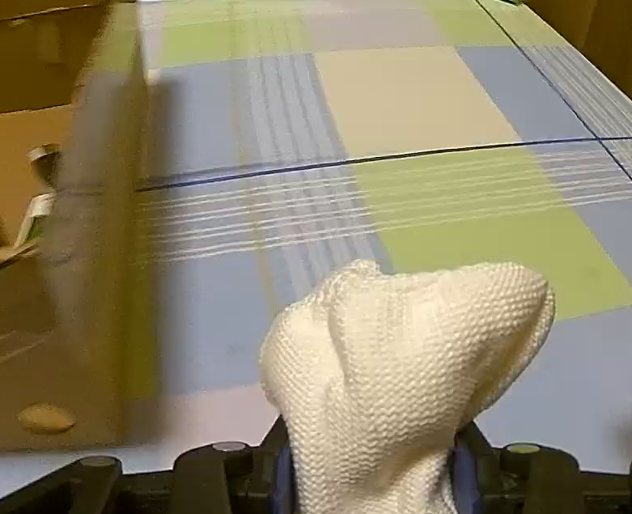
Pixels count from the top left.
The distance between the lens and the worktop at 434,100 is 51 centimetres.
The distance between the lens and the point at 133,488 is 9 centimetres.
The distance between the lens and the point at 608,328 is 33 centimetres.
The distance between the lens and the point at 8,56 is 44 centimetres.
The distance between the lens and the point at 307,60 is 55 centimetres.
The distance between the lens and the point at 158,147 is 45 centimetres.
